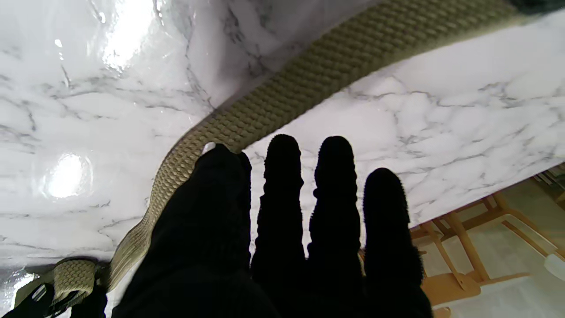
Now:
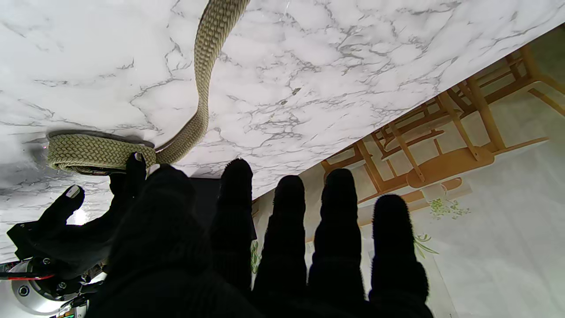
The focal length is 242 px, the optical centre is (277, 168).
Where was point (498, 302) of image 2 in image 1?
out of view
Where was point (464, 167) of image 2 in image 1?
[451, 295]
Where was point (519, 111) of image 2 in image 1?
[496, 241]
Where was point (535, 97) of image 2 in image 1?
[509, 230]
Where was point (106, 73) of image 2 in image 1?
[76, 209]
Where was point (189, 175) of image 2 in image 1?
hidden
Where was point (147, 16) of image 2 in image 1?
[132, 171]
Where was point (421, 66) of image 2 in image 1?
hidden
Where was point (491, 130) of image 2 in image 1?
[473, 257]
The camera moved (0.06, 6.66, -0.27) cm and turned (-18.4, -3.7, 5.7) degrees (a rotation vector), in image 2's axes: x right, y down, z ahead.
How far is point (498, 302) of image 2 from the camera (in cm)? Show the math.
Match in image 1: out of view, so can't triangulate
Depth by eye ≈ 46.5 cm
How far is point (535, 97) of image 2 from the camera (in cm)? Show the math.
Match in image 1: (509, 230)
Lens distortion: too large to triangulate
Depth by eye ≈ 50.0 cm
